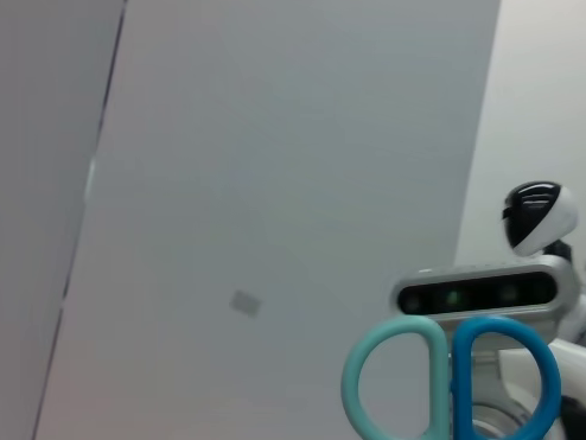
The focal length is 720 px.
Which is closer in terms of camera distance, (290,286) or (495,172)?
(290,286)

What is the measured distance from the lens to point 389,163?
741 mm

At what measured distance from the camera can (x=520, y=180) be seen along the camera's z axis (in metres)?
2.53

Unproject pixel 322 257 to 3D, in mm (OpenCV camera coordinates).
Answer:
(30, 39, 741)

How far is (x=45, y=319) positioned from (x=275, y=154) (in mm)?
291

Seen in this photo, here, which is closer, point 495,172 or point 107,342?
point 107,342

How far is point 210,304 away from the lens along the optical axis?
0.75 metres

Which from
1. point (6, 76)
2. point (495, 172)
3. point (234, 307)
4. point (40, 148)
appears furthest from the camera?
point (495, 172)

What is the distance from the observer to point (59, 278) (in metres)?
0.75

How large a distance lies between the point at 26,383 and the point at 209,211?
251 mm

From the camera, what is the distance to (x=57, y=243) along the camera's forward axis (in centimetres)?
73.2

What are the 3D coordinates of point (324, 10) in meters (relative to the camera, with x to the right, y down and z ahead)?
(0.033, -0.219, 0.760)

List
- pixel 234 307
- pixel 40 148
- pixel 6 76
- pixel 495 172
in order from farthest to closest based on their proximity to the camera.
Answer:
pixel 495 172
pixel 234 307
pixel 40 148
pixel 6 76

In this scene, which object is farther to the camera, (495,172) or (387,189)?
(495,172)

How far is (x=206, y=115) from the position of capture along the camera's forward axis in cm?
76.3

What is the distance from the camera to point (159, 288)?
75.4cm

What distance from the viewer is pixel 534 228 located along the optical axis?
1967 mm

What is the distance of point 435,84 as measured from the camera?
0.74 meters

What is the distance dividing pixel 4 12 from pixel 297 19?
298 millimetres

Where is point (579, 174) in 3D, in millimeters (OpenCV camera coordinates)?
(976, -154, 2510)

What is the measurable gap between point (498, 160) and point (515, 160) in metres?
0.06

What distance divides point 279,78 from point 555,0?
2.15 m

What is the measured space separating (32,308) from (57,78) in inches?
8.83
